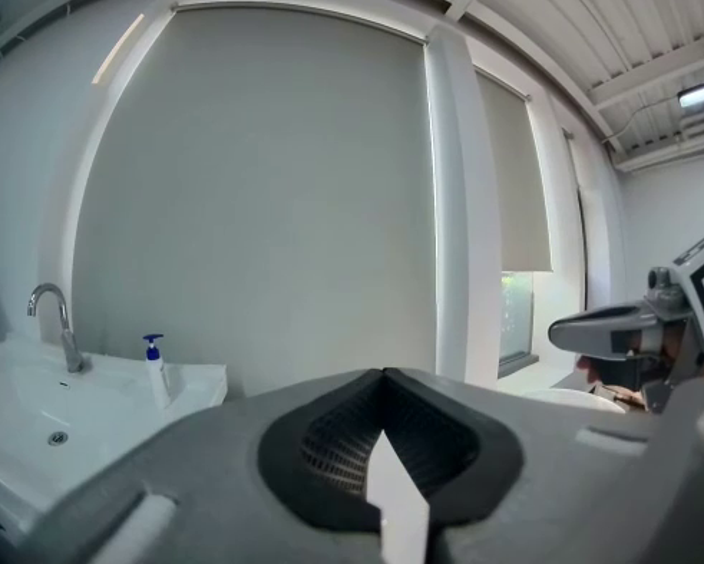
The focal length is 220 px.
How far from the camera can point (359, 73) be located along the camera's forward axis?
76.9 cm

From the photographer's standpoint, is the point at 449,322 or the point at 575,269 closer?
the point at 449,322

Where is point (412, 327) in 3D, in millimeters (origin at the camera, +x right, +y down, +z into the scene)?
(244, 192, 860)

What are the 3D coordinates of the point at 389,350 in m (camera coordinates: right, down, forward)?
(0.143, 0.275, 0.835)

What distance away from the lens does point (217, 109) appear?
2.096 ft

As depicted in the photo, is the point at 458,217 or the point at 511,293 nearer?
the point at 458,217

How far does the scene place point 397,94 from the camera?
32.32 inches

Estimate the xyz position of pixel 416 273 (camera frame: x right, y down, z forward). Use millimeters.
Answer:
(264, -34, 860)

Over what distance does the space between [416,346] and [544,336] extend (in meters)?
1.150

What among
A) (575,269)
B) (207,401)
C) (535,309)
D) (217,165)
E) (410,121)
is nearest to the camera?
(207,401)

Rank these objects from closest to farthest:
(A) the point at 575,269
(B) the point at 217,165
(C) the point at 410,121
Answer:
(B) the point at 217,165 → (C) the point at 410,121 → (A) the point at 575,269

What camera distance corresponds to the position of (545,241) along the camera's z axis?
1.102 m

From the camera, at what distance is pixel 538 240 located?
1.076 m

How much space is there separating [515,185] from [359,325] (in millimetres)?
1226

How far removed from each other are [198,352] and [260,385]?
236mm

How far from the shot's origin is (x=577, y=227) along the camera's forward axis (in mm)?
926

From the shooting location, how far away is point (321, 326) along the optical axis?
0.767 m

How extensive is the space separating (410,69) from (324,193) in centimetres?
92.4

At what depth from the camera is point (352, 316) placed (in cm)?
79.5

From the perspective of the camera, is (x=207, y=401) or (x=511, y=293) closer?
(x=207, y=401)

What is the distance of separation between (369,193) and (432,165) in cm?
36.8

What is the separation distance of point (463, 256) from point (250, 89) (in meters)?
1.101

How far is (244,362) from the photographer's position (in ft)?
2.302
